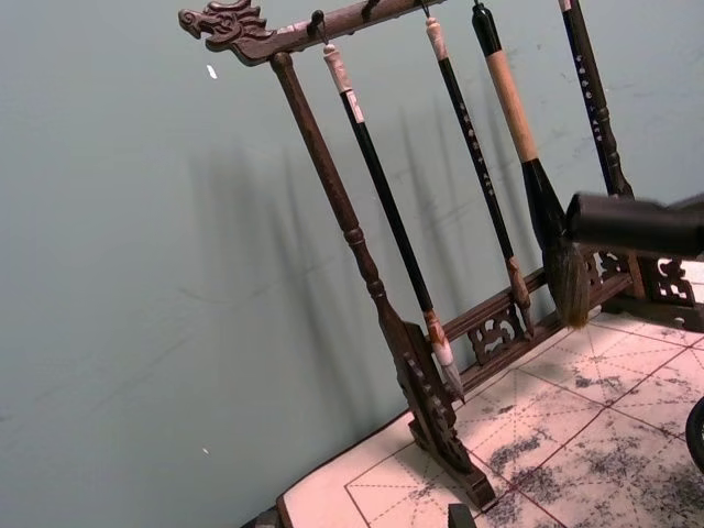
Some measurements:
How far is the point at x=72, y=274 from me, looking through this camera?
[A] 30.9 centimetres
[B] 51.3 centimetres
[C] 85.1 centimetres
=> [A]
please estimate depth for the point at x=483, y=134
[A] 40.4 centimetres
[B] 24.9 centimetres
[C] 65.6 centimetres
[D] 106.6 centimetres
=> [A]
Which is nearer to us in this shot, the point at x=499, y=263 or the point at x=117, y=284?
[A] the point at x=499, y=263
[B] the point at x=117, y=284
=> [B]
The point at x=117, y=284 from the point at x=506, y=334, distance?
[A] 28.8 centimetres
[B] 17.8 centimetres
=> [A]
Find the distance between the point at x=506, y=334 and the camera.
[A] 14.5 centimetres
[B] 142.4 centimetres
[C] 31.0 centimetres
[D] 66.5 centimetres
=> [C]
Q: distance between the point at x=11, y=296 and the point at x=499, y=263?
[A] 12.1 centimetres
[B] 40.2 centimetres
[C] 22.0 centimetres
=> [B]
